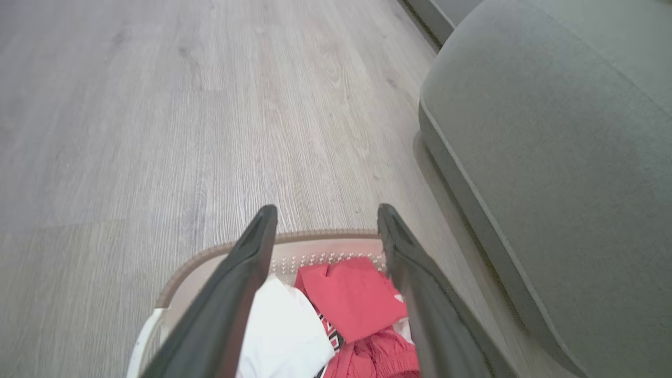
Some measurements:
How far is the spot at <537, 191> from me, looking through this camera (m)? Maybe 0.315 m.
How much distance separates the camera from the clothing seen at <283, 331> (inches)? 10.6 in or so.
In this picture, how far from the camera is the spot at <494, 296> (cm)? The depth is 44.5 cm.
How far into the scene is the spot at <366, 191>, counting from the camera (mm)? Maybe 518 mm.
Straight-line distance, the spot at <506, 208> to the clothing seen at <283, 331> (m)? Roughly 0.333 m.
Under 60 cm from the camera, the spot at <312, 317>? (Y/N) Y
